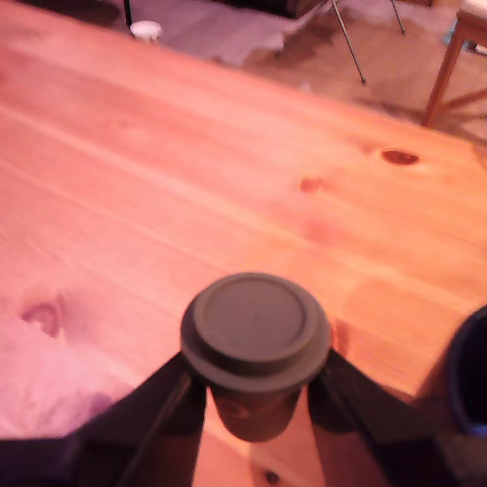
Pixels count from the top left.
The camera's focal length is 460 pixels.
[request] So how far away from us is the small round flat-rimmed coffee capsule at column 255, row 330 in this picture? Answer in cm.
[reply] The distance between the lens and the small round flat-rimmed coffee capsule at column 255, row 330 is 10.5 centimetres.
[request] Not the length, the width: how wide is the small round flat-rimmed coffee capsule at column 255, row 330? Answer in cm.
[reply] Side to side, the width of the small round flat-rimmed coffee capsule at column 255, row 330 is about 3.6 centimetres.
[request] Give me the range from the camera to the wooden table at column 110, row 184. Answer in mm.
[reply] From where the picture was taken, the wooden table at column 110, row 184 is about 345 millimetres away.
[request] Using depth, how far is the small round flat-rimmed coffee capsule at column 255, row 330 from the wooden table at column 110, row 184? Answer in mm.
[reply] In the real scene, the small round flat-rimmed coffee capsule at column 255, row 330 and the wooden table at column 110, row 184 are separated by 267 millimetres, point to point.
